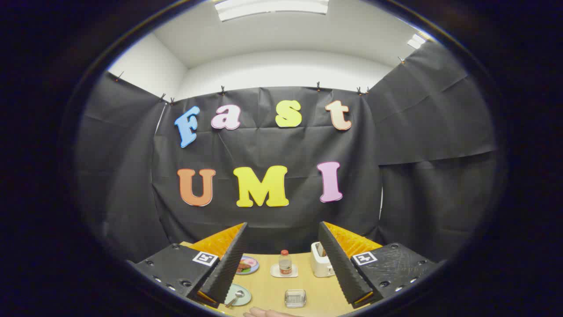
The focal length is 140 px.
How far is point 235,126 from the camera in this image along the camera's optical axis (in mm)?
974

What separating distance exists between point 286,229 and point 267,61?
6.038ft

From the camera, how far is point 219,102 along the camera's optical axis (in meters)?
1.013

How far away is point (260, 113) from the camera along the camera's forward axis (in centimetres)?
101.1

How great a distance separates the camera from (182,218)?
0.779 meters

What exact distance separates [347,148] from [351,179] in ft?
0.858

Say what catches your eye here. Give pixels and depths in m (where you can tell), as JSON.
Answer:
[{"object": "bench", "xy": [268, 286]}, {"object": "white toaster", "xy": [320, 261], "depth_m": 0.427}, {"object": "small bottle", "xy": [285, 263], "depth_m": 0.446}]

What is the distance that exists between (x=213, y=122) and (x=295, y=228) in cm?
106.9

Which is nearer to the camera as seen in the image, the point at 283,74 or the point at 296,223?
the point at 296,223

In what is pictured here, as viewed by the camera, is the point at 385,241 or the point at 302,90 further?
the point at 302,90

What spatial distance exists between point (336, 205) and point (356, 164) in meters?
0.371

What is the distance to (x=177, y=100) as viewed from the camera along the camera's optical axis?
1043 mm

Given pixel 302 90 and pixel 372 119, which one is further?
pixel 302 90

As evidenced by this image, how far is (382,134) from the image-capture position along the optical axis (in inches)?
34.33

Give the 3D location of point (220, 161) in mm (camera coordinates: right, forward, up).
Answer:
(-455, 914, 4)

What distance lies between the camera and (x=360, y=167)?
920mm

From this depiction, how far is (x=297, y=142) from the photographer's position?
98.1cm

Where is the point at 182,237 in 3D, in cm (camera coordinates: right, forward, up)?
(-84.3, 74.4, -70.7)
